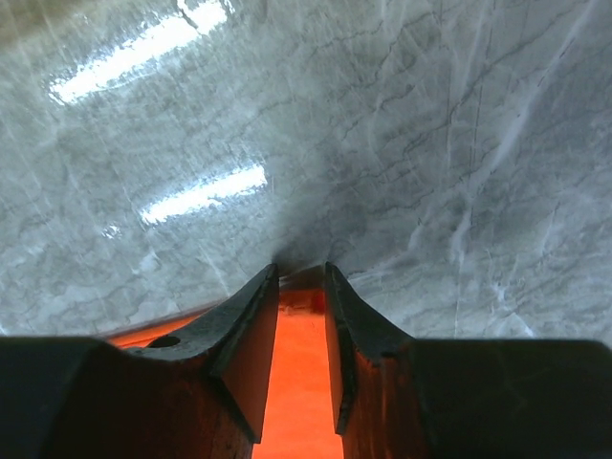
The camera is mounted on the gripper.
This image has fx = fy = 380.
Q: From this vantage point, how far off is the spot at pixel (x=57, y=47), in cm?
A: It's about 10.9 cm away.
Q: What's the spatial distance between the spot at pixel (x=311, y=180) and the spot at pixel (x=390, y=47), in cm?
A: I'd say 4.7 cm.
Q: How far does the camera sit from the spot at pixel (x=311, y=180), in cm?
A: Roughly 12.8 cm from the viewpoint.
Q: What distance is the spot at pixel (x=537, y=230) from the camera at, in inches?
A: Its depth is about 5.2 in.
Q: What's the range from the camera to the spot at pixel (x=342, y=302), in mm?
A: I'd estimate 103 mm.
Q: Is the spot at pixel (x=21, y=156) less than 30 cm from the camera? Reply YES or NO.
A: YES
